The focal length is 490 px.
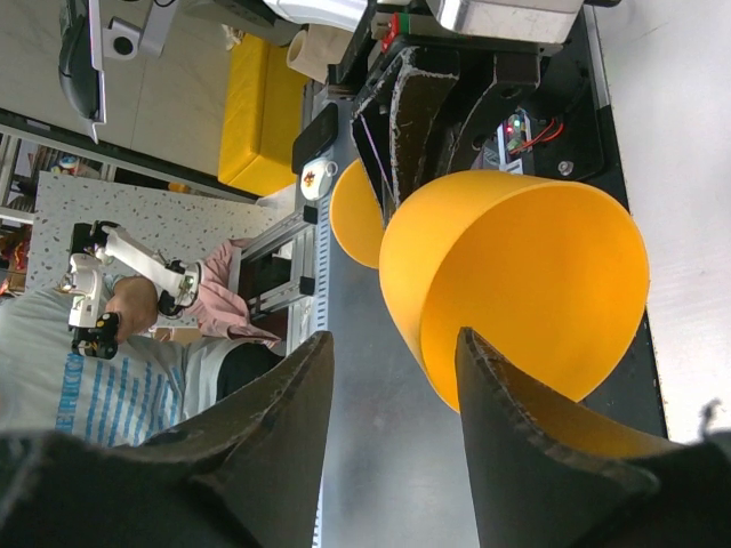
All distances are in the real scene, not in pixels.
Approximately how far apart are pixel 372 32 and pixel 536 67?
6.6 cm

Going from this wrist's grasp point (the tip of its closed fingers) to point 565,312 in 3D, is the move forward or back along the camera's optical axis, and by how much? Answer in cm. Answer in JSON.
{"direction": "forward", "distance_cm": 3.2}

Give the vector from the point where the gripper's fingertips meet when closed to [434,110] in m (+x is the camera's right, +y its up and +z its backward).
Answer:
(0.019, 0.086, -0.051)

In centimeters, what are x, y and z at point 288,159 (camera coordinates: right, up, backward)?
(-37.2, 56.0, -244.3)

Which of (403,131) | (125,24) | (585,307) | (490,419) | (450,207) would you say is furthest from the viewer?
(125,24)

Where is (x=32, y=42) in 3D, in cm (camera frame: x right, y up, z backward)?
(-143.5, 100.0, -222.8)

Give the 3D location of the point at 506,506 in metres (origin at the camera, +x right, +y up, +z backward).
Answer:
(0.023, -0.038, -0.079)

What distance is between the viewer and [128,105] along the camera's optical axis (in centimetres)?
242.3

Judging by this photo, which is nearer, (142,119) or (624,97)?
(624,97)

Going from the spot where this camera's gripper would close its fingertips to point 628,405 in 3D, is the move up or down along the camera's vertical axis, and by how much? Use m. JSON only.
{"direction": "down", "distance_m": 0.084}

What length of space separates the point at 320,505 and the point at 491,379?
65.4 cm

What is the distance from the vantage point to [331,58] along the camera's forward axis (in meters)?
0.77

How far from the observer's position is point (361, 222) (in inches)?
11.56

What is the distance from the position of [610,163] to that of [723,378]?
0.20 metres

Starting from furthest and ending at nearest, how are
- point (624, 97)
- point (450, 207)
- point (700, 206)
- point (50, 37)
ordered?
point (50, 37)
point (624, 97)
point (700, 206)
point (450, 207)

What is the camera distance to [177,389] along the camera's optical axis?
108.2cm

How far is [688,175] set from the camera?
14.36 inches

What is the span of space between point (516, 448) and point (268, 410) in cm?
4.2

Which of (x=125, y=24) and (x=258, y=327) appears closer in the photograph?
(x=125, y=24)

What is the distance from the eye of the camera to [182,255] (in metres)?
2.52

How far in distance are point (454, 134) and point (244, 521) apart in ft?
0.63

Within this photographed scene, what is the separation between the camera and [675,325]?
13.85 inches

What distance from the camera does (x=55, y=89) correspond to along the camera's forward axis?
2.26 metres

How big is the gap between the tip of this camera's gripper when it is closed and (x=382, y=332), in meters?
0.49

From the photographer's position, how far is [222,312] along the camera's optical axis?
0.94 meters

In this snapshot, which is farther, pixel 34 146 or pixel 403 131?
pixel 34 146

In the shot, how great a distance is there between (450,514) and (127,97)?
2525mm
